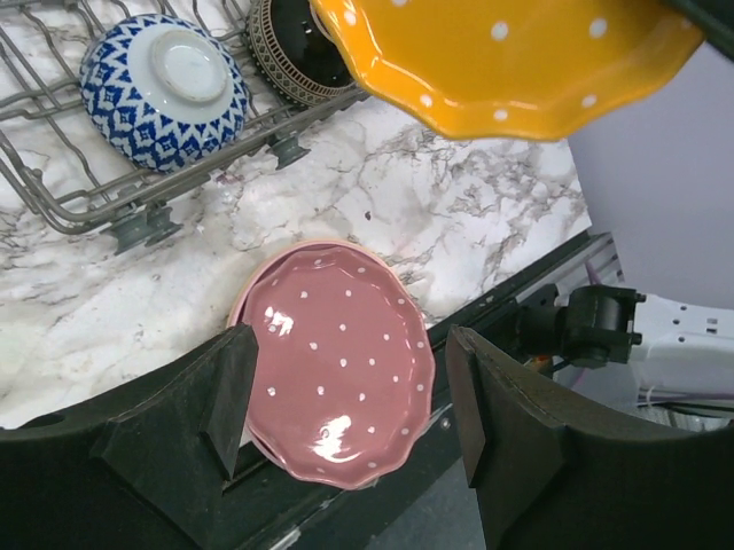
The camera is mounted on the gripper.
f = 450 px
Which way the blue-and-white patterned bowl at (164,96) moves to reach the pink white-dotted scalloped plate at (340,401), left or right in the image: right.
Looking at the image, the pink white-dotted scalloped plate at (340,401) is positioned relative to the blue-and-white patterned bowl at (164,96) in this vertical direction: down.
